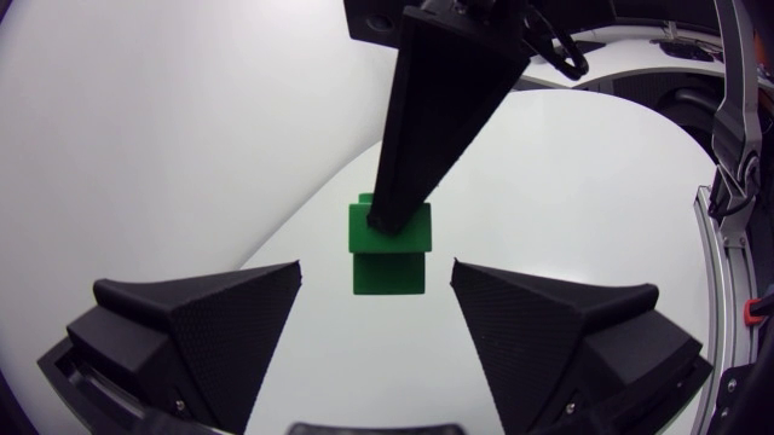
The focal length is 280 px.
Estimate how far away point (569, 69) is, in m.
0.131
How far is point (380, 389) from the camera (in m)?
0.258
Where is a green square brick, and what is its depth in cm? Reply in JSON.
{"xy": [388, 273], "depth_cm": 10.8}
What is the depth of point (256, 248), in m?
0.672
